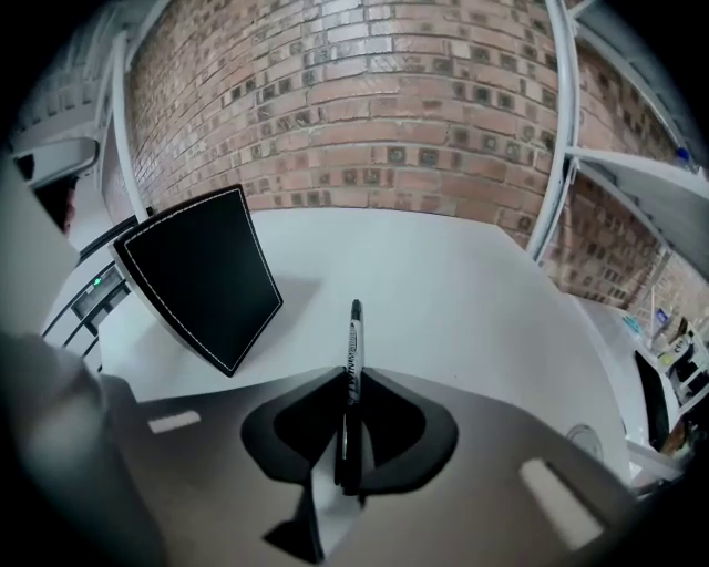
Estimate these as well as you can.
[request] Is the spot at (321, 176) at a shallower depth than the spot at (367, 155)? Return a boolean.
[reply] False
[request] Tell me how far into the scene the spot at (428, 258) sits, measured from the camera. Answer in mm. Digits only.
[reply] 263
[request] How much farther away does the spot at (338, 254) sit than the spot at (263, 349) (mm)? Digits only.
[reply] 129
